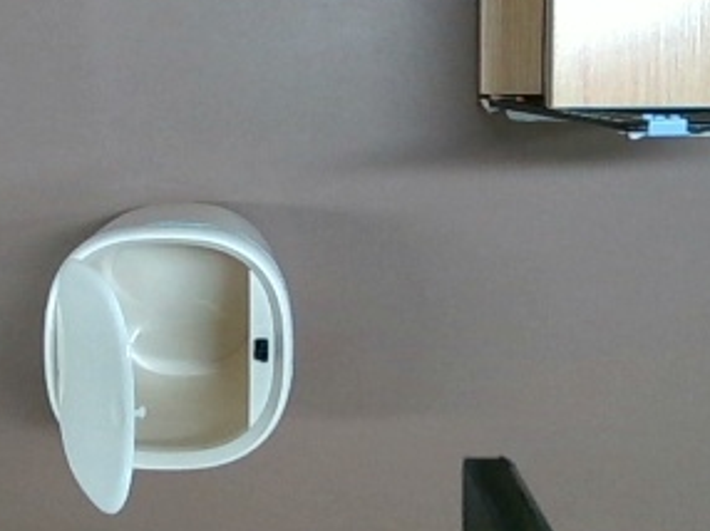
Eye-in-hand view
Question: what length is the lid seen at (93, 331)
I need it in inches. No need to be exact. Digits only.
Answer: 5

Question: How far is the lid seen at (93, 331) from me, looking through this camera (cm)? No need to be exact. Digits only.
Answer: 51

